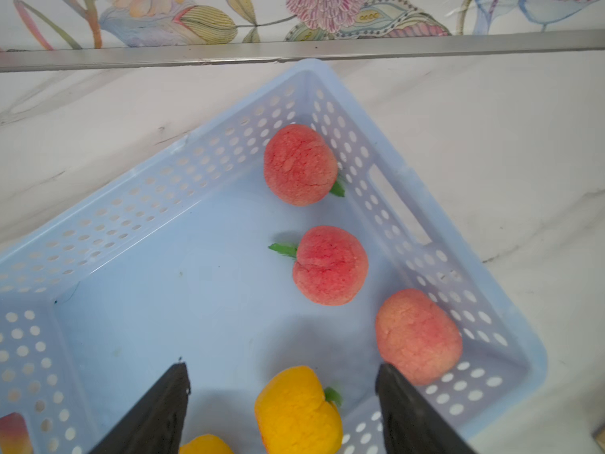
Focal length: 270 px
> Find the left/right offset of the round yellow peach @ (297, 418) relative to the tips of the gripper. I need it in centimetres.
My estimate is 1.1cm right.
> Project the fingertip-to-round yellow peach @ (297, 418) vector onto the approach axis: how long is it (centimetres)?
I'd say 4.7cm.
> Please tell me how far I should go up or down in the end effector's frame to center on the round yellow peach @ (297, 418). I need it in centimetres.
Moving 10.1cm down aligns it.
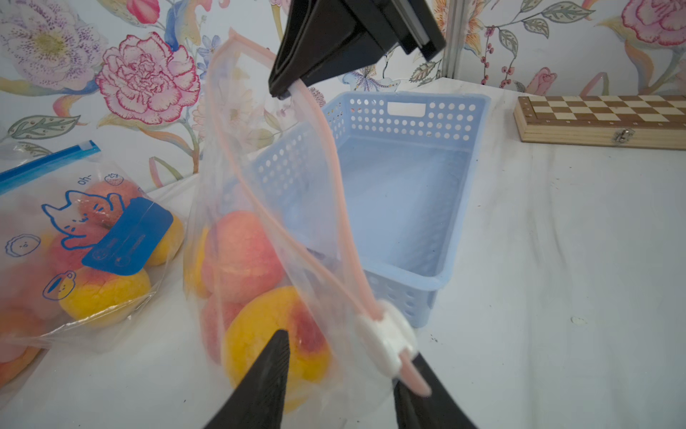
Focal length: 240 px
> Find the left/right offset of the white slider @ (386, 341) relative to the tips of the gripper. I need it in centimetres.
My estimate is 1.3cm right.
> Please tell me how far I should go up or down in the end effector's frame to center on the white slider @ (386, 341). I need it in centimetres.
Moving 2.4cm up aligns it.
